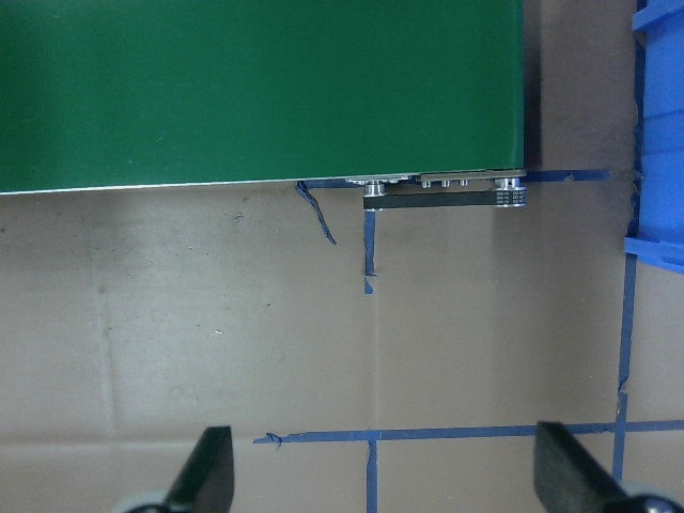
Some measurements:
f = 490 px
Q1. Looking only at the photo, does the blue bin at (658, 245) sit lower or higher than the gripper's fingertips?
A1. higher

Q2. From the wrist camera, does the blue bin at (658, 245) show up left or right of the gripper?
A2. right

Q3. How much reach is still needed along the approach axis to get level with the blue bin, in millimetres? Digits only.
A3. 235

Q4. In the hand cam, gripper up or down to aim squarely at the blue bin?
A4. up

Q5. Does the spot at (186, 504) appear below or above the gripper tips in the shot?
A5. below

